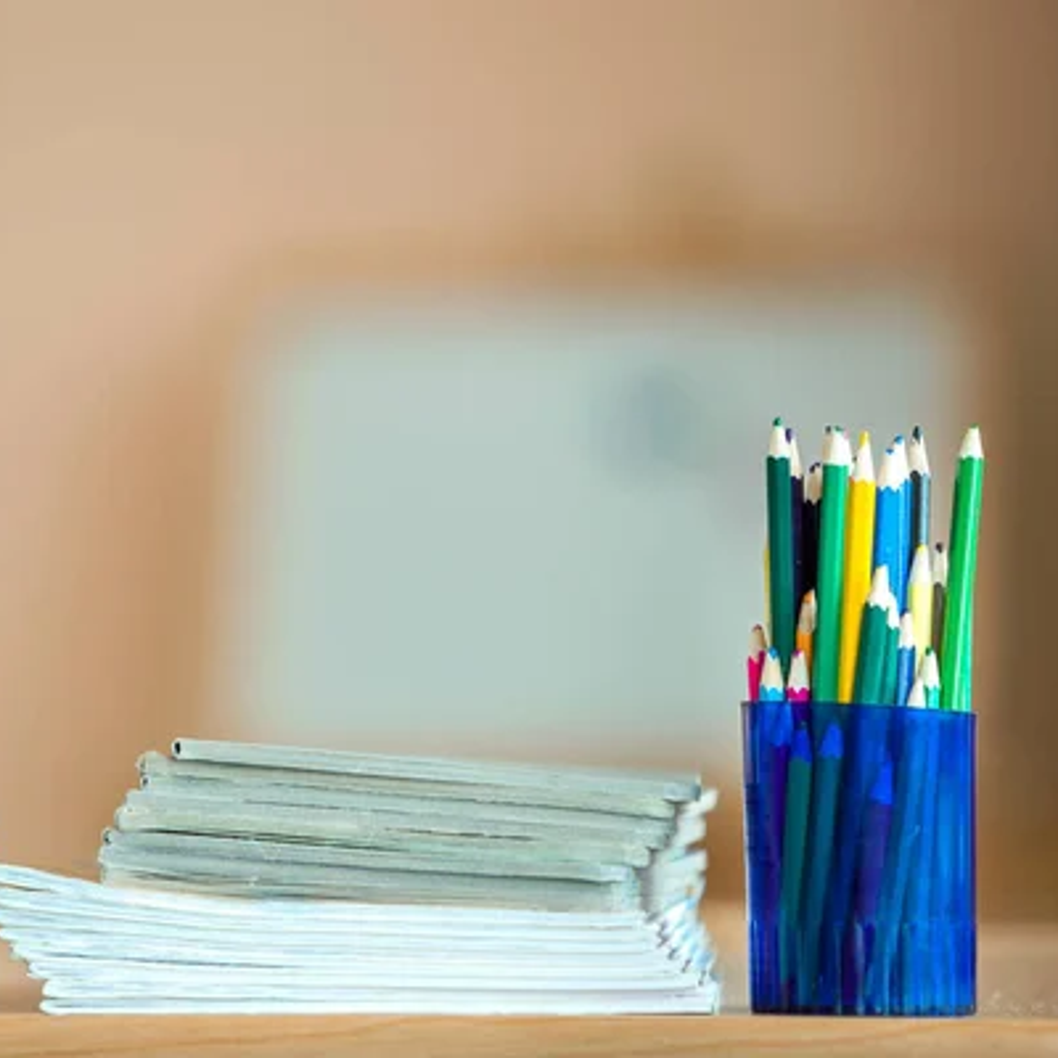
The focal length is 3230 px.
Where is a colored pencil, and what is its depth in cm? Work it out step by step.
Location: (903, 842)
Endpoints: (879, 990), (921, 683)
Span in pixels = √((921 − 879)² + (990 − 683)²) = 310 px
Physical span ≈ 9.1 cm
Depth = focal length × physical span ÷ span in pixels = 3230 × 9.1 ÷ 310 = 94.8 cm
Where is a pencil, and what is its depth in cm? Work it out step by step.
Location: (794, 839)
Endpoints: (786, 977), (802, 720)
Span in pixels = √((802 − 786)² + (977 − 720)²) = 257 px
Physical span ≈ 7.6 cm
Depth = focal length × physical span ÷ span in pixels = 3230 × 7.6 ÷ 257 = 95.5 cm
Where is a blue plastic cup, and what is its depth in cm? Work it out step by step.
Location: (860, 858)
Endpoints: (850, 707), (871, 1014)
Span in pixels = √((871 − 850)² + (1014 − 707)²) = 308 px
Physical span ≈ 9.1 cm
Depth = focal length × physical span ÷ span in pixels = 3230 × 9.1 ÷ 308 = 95.4 cm
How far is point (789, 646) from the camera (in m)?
0.975
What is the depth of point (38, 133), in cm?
129.8
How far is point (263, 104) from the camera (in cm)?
129.5
